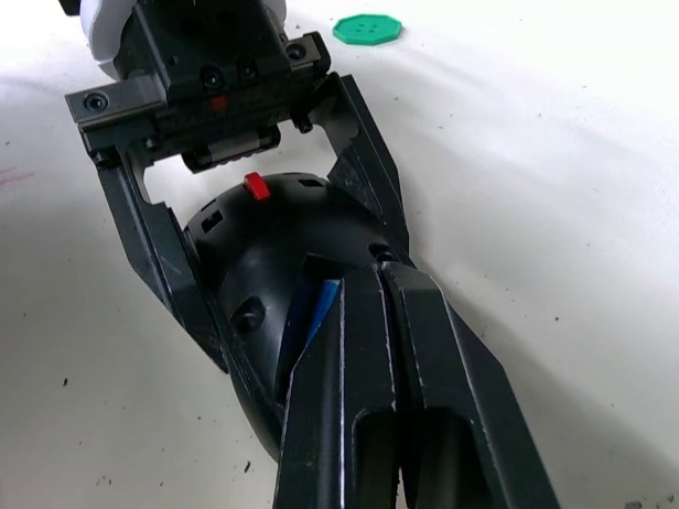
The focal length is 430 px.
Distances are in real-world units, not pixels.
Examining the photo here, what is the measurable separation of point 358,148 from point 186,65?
0.192ft

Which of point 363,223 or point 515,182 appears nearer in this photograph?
point 363,223

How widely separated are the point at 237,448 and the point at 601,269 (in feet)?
0.427

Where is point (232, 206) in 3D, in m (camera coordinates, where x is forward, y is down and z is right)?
(0.141, -0.016, -0.035)

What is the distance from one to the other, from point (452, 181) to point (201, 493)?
144mm

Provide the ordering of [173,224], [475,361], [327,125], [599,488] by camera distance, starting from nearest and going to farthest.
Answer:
1. [475,361]
2. [599,488]
3. [173,224]
4. [327,125]

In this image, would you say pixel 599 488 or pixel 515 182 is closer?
pixel 599 488

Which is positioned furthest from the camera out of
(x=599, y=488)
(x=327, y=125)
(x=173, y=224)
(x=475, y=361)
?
(x=327, y=125)

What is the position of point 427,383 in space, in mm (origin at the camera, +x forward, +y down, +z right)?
(61, 18, 12)

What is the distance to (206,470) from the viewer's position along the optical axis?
0.362ft

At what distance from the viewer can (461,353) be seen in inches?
2.60

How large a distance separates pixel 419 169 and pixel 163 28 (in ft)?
0.374

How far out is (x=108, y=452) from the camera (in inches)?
4.53

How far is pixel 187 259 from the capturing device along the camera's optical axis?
0.121m

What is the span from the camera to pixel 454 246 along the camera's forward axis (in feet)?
0.516

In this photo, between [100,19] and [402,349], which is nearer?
[402,349]

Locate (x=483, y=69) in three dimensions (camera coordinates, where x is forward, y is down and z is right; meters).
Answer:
(0.254, -0.110, 0.086)

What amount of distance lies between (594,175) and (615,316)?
0.244ft

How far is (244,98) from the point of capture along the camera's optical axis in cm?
13.4

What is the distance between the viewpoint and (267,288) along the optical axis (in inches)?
4.60

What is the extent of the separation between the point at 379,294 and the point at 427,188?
0.112m

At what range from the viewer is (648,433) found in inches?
4.33

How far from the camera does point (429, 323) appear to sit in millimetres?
70
